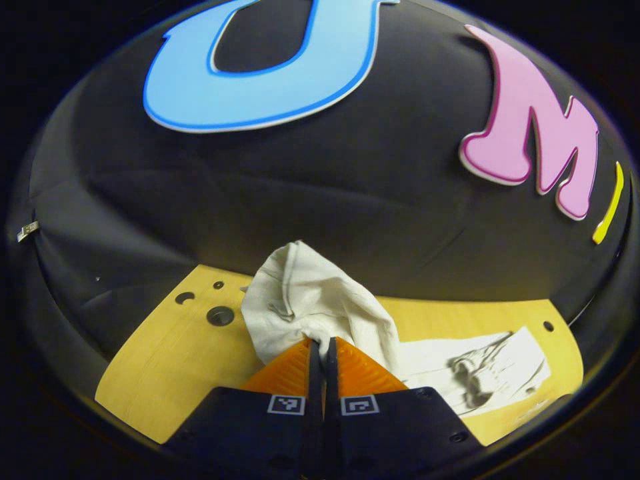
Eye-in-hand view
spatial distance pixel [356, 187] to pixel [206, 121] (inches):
7.4
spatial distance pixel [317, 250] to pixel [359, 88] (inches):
9.9
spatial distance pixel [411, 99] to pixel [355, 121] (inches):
2.4
